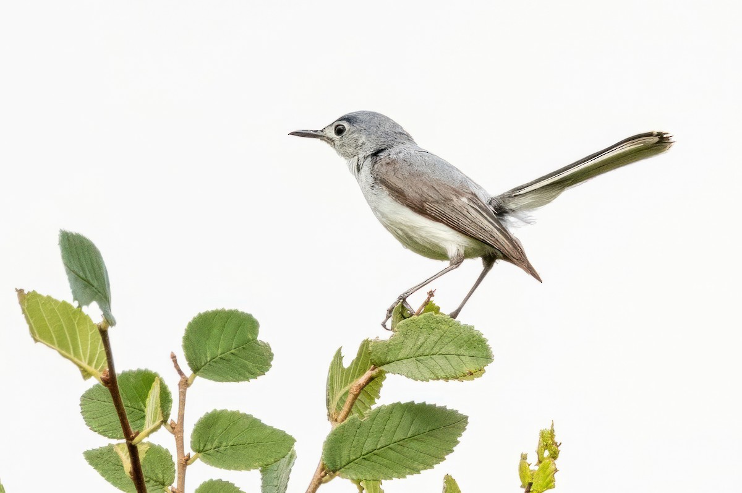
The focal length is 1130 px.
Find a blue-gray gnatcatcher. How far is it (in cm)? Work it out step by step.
Position in the image: (452, 195)
Edge pixels: (292, 132), (669, 147)
Apparent span = sqrt((669 - 292)^2 + (147 - 132)^2) = 377 px
Real span: about 9.8 cm
Depth = focal length * real span / apparent span = 1130 * 9.8 / 377 = 29.4 cm
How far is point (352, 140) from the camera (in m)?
0.336
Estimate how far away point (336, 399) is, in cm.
19.5
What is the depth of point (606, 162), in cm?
27.8
